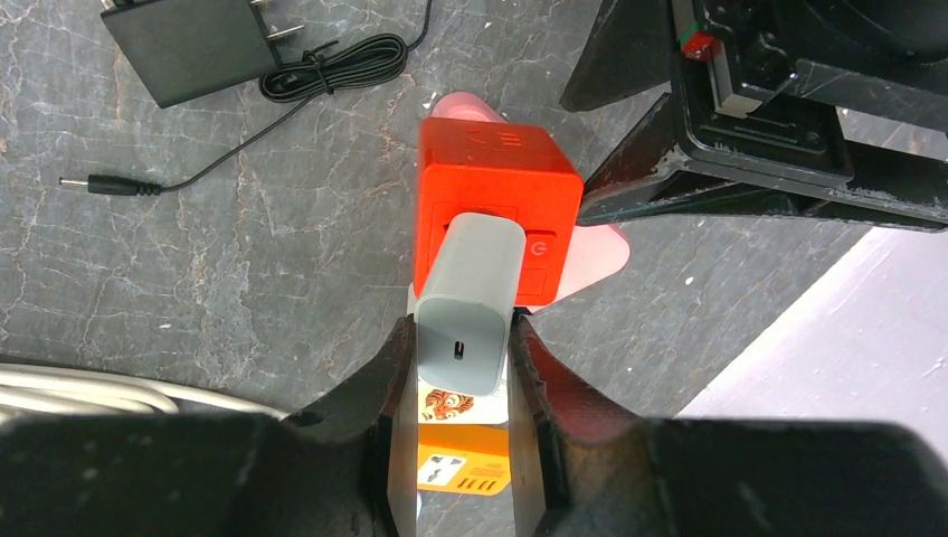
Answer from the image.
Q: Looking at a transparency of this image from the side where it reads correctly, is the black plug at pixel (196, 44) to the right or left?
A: left
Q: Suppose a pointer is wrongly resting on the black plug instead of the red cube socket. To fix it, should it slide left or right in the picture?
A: right
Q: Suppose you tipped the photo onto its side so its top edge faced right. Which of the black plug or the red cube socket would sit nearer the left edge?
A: the red cube socket
